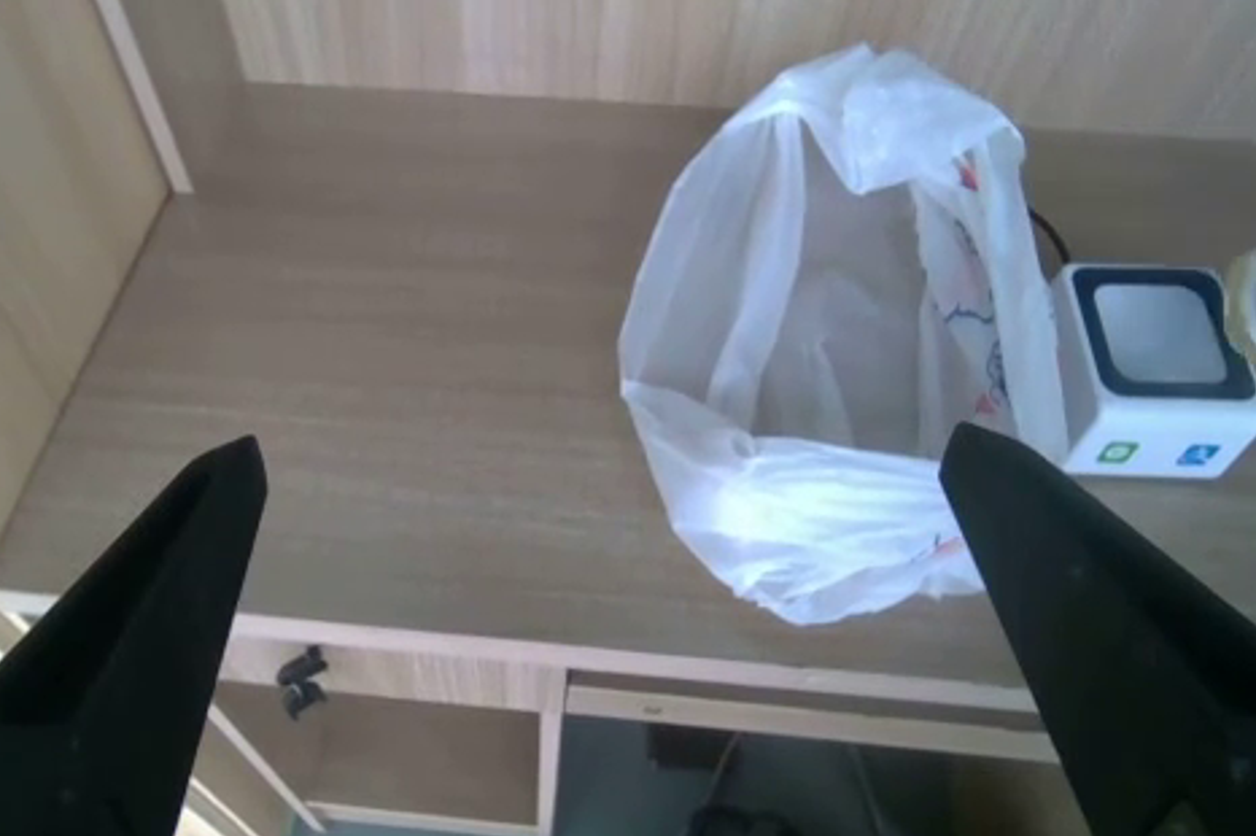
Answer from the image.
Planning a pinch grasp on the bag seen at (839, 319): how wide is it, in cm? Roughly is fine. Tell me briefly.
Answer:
The bag seen at (839, 319): about 22 cm.
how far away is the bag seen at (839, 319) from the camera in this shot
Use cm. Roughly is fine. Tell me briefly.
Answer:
The camera is 56 cm from the bag seen at (839, 319).
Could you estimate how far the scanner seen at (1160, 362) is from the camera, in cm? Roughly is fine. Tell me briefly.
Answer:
Maybe 49 cm.
